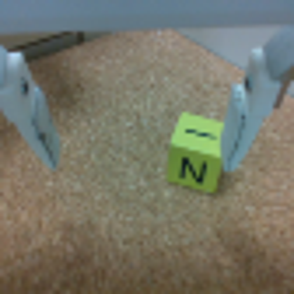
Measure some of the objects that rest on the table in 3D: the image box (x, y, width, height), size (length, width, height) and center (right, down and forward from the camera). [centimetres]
green letter cube: [168, 112, 56, 80]; [3.6, 3.5, 3.4]; [3.4, 0.4, 24.8] cm

